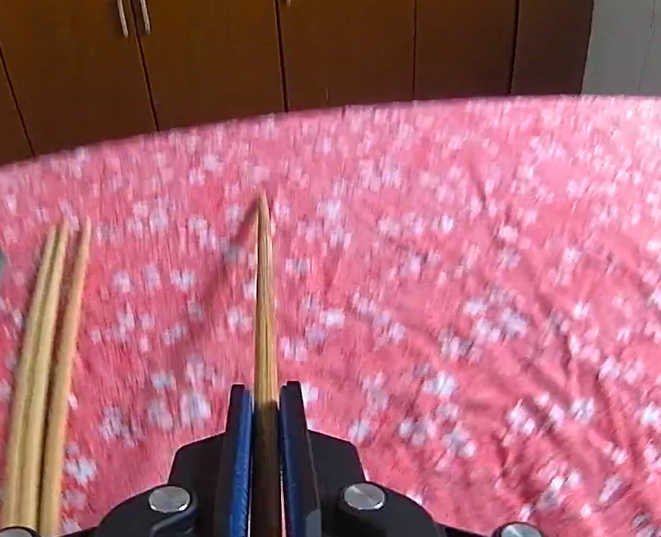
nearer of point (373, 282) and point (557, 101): Point (373, 282).
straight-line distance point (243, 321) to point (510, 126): 269mm.
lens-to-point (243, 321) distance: 219mm.
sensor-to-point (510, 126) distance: 369mm.
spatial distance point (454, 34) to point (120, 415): 1508mm.
